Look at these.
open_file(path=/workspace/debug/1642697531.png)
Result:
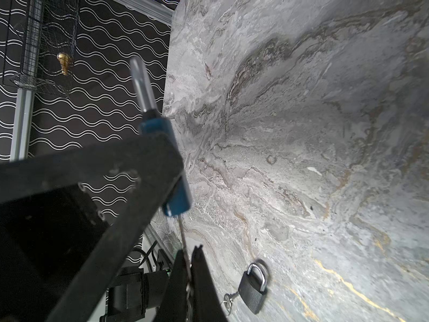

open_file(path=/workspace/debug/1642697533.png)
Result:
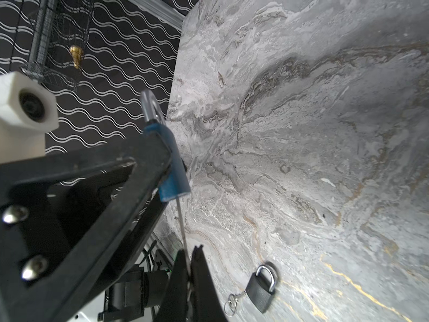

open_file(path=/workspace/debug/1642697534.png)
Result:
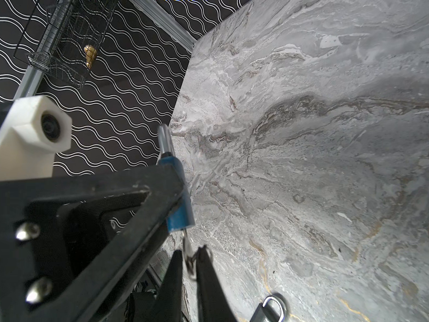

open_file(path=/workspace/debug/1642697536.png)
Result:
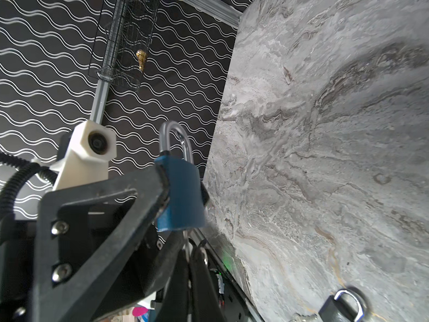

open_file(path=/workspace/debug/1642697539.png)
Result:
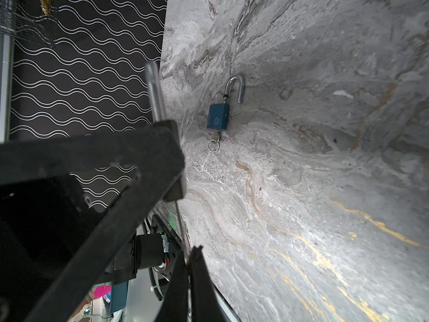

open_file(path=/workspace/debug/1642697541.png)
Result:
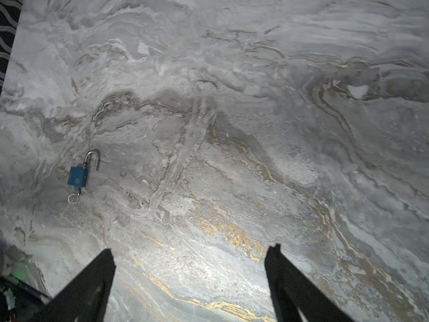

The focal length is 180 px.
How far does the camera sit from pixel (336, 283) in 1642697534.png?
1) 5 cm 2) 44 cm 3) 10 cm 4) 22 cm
4)
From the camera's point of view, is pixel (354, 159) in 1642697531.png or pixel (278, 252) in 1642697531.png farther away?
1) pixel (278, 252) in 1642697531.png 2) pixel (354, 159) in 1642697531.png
1)
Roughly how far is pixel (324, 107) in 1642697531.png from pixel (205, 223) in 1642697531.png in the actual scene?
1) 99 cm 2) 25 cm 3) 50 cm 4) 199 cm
2)
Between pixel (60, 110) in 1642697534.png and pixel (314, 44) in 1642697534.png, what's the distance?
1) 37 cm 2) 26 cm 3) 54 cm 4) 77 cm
1)
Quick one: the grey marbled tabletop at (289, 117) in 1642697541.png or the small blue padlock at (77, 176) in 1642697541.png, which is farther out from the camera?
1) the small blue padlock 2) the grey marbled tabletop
1)
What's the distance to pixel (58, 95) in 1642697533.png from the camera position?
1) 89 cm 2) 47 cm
2)
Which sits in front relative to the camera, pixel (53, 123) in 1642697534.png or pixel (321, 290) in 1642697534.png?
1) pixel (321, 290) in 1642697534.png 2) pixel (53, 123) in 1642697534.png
2)
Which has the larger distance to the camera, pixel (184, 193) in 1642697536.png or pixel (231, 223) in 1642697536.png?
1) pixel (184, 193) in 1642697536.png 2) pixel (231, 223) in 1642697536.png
2)
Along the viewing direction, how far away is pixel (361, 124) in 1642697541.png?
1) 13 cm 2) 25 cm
2)
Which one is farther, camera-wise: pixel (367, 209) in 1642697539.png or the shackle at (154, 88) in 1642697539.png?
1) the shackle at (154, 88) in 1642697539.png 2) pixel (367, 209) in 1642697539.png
2)
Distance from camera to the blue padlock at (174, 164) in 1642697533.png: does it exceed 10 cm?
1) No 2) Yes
1)
